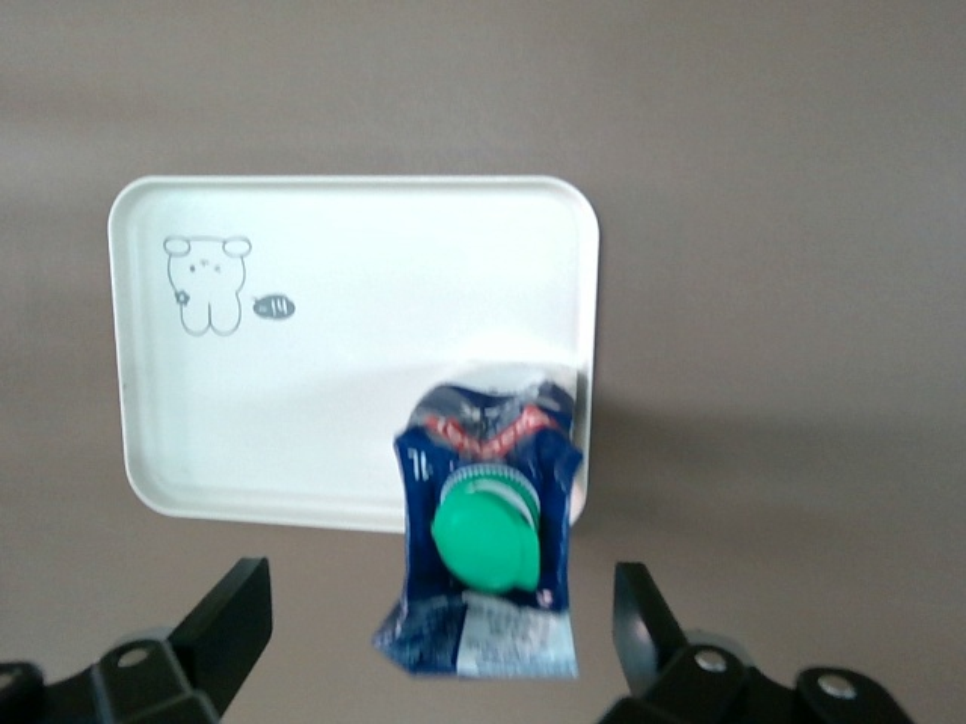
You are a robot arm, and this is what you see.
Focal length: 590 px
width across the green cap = 0.035 m
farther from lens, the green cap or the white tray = the white tray
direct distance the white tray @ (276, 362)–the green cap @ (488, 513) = 0.233 m
